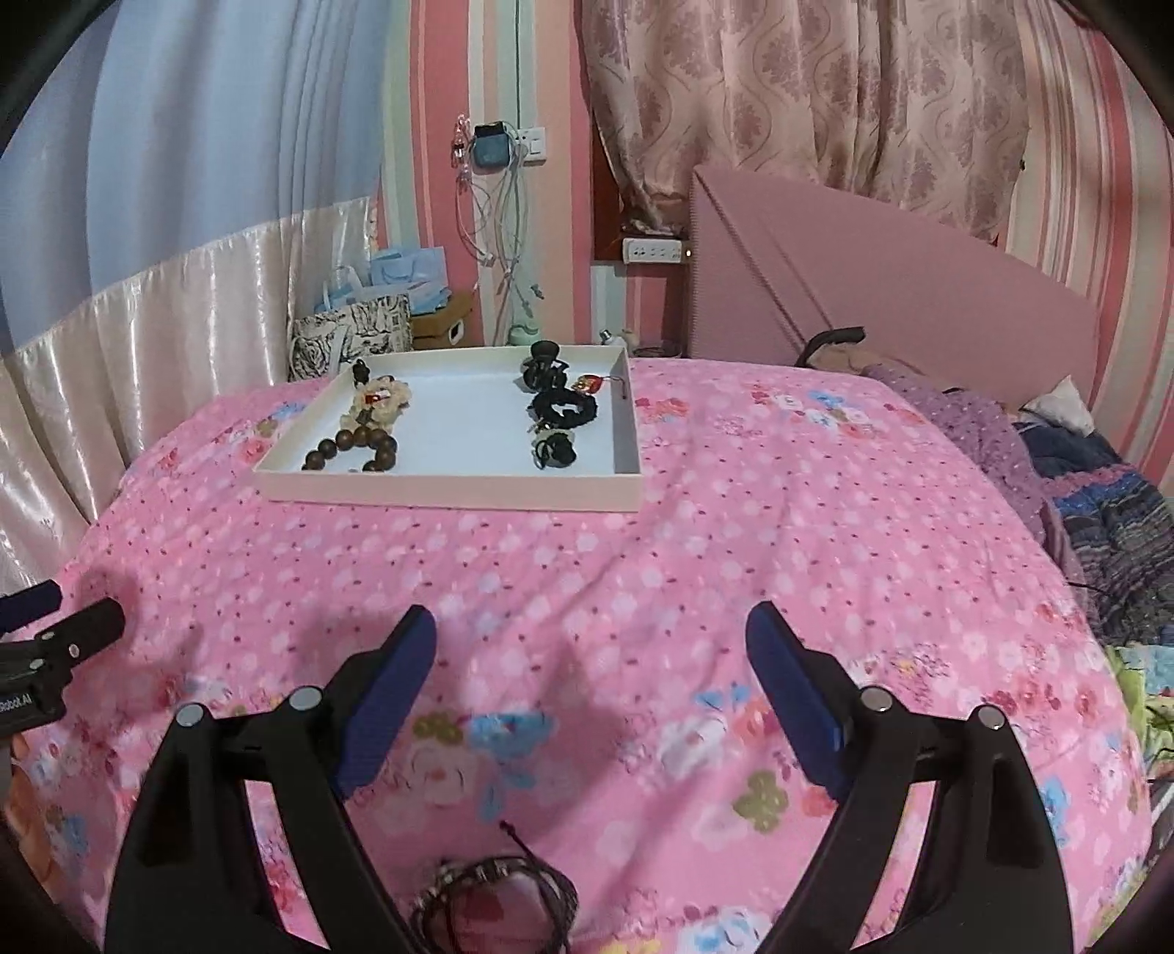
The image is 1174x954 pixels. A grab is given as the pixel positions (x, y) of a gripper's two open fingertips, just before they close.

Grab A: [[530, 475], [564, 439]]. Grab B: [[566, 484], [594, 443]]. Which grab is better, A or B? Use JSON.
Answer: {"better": "A", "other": "slips"}

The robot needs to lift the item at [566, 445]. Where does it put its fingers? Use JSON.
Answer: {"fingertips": [[519, 469], [589, 445]]}

